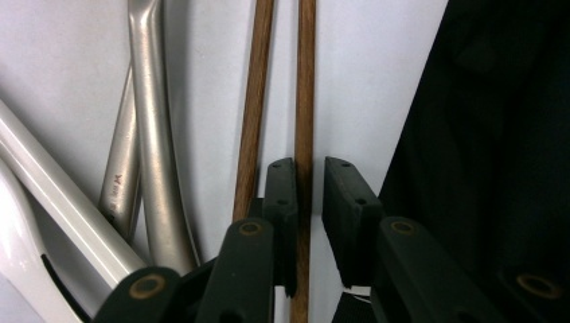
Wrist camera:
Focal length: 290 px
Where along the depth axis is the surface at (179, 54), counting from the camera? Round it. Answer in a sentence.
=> The surface at (179, 54) has a depth from the camera of 0.11 m.
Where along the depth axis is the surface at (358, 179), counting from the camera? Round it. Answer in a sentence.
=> The surface at (358, 179) has a depth from the camera of 0.08 m.
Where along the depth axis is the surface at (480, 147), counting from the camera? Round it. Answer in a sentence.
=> The surface at (480, 147) has a depth from the camera of 0.16 m.
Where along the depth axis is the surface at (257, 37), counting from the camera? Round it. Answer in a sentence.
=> The surface at (257, 37) has a depth from the camera of 0.10 m.
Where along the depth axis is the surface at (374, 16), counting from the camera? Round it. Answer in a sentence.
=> The surface at (374, 16) has a depth from the camera of 0.10 m.
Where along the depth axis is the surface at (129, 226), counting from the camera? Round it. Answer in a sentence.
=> The surface at (129, 226) has a depth from the camera of 0.11 m.
